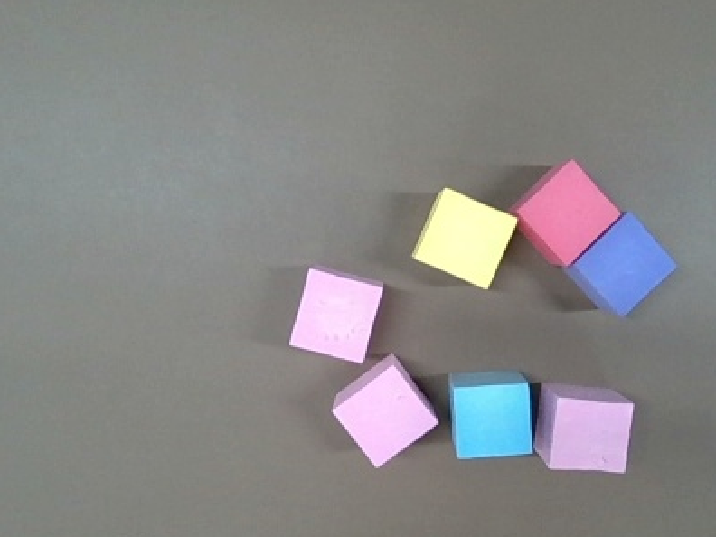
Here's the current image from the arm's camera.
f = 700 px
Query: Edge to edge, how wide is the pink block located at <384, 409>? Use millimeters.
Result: 65 mm
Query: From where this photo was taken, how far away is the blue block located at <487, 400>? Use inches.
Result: 22.2 in
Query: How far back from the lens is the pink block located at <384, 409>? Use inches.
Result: 22.1 in
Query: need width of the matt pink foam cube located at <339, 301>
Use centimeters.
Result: 5.8 cm
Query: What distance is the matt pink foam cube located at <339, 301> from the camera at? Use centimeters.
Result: 55.0 cm
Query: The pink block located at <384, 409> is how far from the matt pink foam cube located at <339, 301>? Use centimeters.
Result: 9.4 cm
